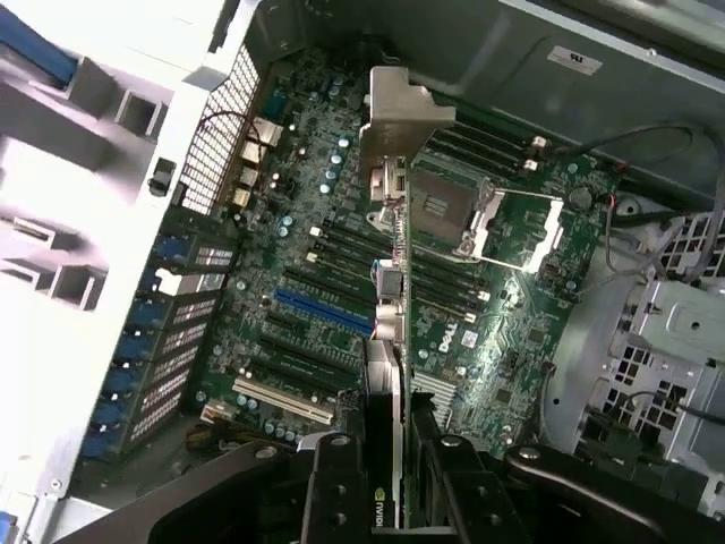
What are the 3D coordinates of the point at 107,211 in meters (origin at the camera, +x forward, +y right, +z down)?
(0.388, -0.223, -0.058)

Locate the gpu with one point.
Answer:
(397,125)

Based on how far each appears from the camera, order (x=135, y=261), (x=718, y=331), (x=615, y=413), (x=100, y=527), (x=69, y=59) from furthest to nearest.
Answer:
(x=615, y=413)
(x=69, y=59)
(x=718, y=331)
(x=135, y=261)
(x=100, y=527)

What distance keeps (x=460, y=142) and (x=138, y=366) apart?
11.72 inches

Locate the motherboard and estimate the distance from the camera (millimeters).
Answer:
(511, 329), 384 millimeters

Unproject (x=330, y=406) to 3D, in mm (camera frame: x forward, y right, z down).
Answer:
(380, -27, 110)

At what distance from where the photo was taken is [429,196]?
14.95 inches

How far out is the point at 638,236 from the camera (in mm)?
406

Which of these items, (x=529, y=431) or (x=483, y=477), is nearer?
(x=483, y=477)

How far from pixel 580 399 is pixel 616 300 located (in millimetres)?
95

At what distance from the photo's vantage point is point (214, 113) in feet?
0.859

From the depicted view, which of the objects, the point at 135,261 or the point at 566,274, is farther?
the point at 566,274

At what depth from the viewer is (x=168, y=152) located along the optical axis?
227 millimetres

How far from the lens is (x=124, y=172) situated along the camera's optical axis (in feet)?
1.275

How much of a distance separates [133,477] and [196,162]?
0.646 ft

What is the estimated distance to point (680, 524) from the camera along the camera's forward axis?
7.6 cm

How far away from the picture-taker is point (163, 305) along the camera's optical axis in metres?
0.269

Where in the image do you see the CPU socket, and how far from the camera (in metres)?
(476, 210), 0.379 metres

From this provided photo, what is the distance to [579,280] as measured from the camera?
0.386 metres

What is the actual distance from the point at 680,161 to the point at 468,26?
20.2 centimetres
